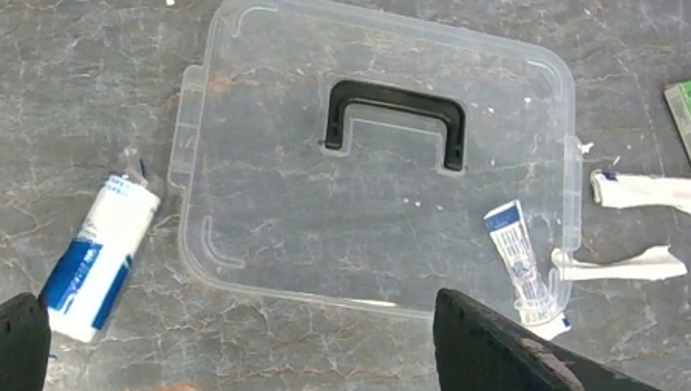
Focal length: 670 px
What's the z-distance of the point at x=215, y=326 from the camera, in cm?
Looks like 34.8 centimetres.

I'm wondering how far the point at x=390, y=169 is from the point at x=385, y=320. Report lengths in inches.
It's about 3.4 inches.

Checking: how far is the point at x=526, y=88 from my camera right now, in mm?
Depth: 431 millimetres.

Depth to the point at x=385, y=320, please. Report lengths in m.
The camera is 0.377 metres from the point at x=385, y=320.

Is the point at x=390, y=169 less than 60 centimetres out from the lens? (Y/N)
Y

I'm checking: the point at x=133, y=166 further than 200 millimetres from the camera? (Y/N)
Y

